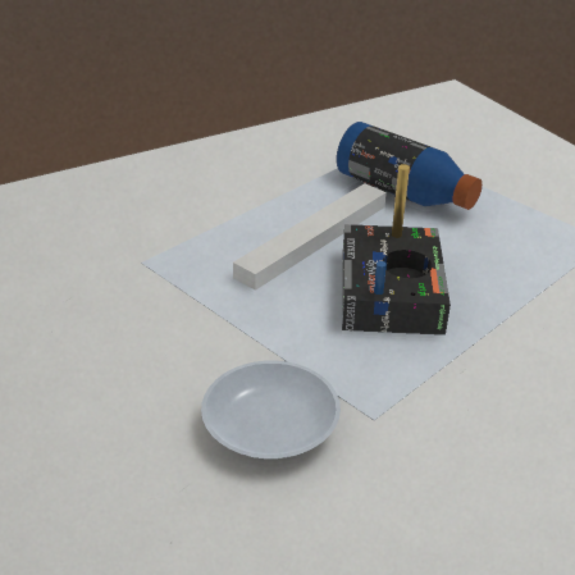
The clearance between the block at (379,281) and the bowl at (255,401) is 0.067 metres.
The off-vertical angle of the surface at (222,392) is 46 degrees.
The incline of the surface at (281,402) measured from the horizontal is 0 degrees.
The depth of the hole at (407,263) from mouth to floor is 0.017 metres.
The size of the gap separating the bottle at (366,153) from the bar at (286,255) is 0.009 metres.
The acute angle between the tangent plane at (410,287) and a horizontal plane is 1 degree.
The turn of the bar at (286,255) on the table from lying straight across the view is 49 degrees.
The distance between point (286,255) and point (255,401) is 0.164 metres.
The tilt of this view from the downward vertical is 54 degrees.
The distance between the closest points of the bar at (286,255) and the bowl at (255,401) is 0.105 metres.
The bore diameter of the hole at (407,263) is 0.040 metres.
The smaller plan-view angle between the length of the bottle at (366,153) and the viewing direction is 51 degrees.
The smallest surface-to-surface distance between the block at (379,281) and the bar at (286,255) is 0.019 metres.
